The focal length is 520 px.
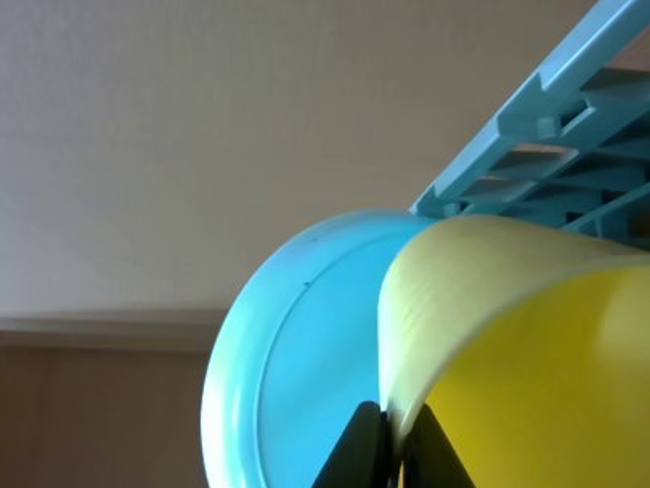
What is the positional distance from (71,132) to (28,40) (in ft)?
0.350

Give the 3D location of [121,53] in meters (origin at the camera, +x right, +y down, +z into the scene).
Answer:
(-0.114, -0.108, 0.310)

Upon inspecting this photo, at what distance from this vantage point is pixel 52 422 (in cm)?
115.7

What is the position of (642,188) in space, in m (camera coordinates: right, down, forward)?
(0.142, -0.025, 0.214)

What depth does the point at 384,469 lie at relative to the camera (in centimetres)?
7.6

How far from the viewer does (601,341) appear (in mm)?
131

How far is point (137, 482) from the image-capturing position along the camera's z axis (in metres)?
1.126

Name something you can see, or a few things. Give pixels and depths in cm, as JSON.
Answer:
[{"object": "cup", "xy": [288, 366], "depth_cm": 20.8}]

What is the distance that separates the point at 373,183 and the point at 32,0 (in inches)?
11.40

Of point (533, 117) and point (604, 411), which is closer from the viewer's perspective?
point (604, 411)

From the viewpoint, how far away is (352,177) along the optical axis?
0.472 meters

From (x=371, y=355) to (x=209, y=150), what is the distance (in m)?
0.262

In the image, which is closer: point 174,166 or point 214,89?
point 214,89

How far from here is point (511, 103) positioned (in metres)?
0.170

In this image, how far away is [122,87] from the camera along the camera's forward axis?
343mm

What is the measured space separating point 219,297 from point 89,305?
25.2 cm

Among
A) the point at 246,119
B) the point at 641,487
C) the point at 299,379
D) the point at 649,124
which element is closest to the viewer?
the point at 641,487

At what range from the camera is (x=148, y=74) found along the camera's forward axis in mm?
328
